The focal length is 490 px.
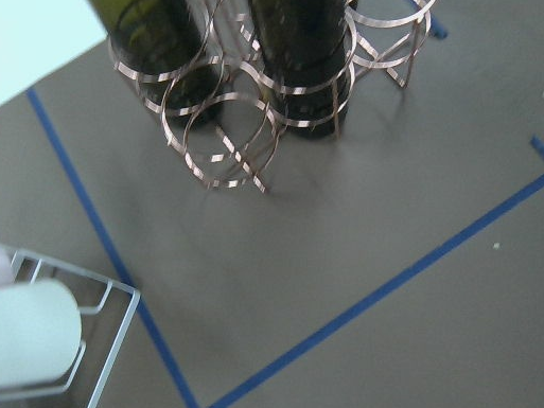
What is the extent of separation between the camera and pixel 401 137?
494 millimetres

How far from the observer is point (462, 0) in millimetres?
528

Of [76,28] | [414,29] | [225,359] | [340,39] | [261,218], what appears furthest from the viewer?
[76,28]

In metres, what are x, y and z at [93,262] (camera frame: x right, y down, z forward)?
(-0.177, 0.058, 0.496)

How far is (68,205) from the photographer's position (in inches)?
20.38

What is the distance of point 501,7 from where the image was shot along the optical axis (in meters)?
0.520

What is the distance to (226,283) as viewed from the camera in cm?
47.4

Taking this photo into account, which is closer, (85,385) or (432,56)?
(85,385)

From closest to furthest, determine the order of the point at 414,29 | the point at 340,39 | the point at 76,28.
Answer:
1. the point at 340,39
2. the point at 414,29
3. the point at 76,28

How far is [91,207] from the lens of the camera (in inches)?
20.22

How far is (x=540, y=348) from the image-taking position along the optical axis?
421 mm

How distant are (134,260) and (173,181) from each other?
88mm

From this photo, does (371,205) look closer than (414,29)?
Yes

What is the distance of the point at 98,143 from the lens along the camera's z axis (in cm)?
53.4

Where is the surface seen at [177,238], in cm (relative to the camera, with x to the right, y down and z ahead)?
(-9.3, 3.5, 49.2)

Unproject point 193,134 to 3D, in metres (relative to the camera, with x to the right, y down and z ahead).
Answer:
(-0.082, -0.073, 0.522)

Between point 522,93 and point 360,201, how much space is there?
0.197 metres

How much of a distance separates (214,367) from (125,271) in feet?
0.423

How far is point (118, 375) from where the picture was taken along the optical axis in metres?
0.460

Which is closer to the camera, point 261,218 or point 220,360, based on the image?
point 220,360

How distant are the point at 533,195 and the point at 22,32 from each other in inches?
22.93

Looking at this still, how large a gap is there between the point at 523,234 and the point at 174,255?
0.333 m

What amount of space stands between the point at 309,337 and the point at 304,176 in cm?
15.7
